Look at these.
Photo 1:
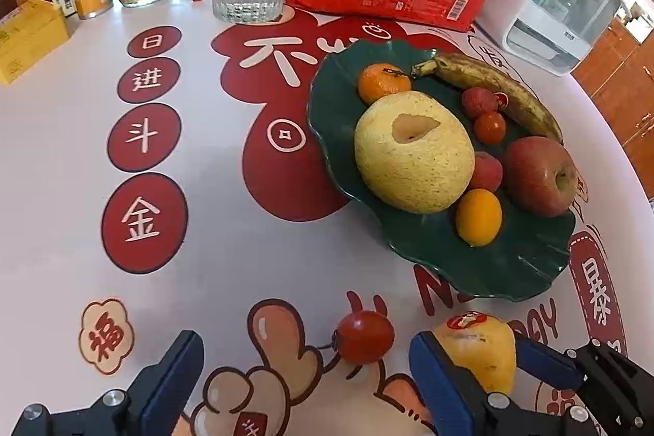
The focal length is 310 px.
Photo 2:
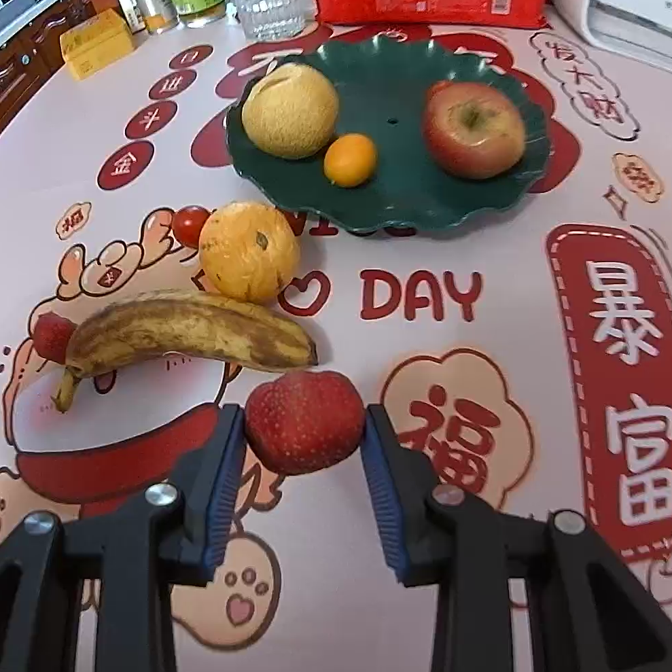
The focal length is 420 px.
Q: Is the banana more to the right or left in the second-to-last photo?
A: right
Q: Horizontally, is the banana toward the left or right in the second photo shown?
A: left
